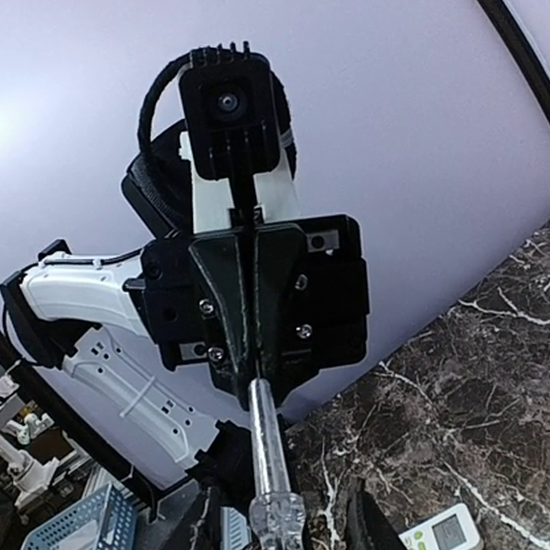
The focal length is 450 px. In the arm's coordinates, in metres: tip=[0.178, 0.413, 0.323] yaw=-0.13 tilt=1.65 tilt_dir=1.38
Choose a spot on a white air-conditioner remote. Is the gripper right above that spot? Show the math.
White air-conditioner remote: at (447, 538)
Spot straight below the gripper: (282, 511)
Offset right in the picture ≈ -0.029 m, ignoring height (the point only appears right of the landing spot because of the viewpoint)
Offset up in the picture ≈ 0.181 m, ignoring height (the point only appears below the landing spot because of the viewpoint)
Picture right, in the arm's axes = (cos(yaw), sin(yaw)) = (cos(-0.13), sin(-0.13)) = (0.992, -0.130)
Picture up, in the arm's axes = (-sin(yaw), cos(yaw)) = (0.130, 0.992)
Move = offset right × picture right + offset up × picture up = -0.029 × (0.992, -0.130) + 0.181 × (0.130, 0.992) = (-0.005, 0.183) m
Goal = tip + move = (0.178, 0.413) + (-0.005, 0.183) = (0.173, 0.596) m
Distance to move = √((-0.005)² + 0.183²) = 0.183 m
Lined up (within 0.02 m)? 0.183 ≥ 0.02, so no
